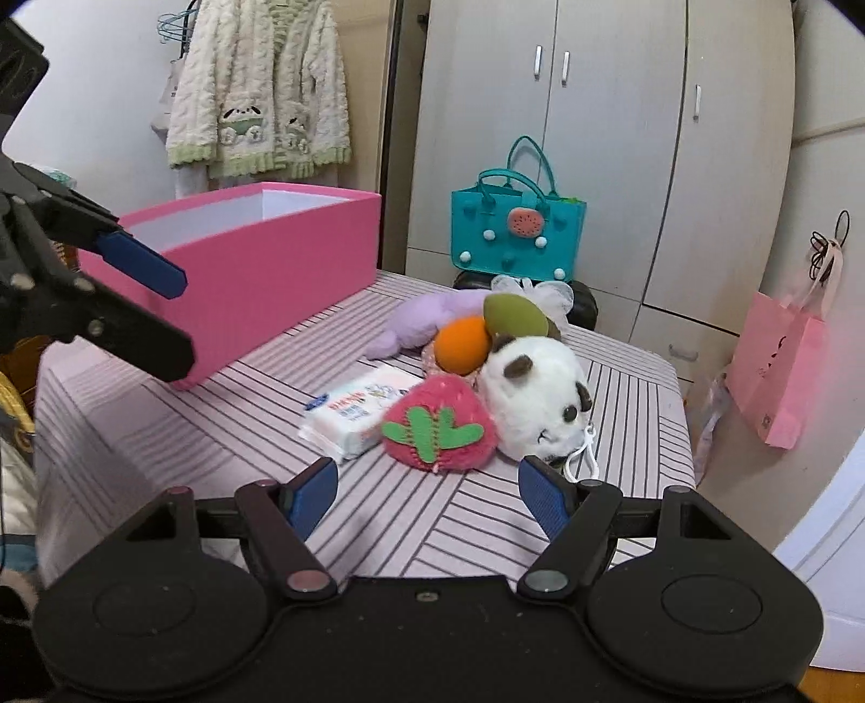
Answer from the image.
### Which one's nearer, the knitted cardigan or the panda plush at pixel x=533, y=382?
The panda plush.

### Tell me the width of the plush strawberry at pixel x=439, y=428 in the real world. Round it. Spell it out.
Six centimetres.

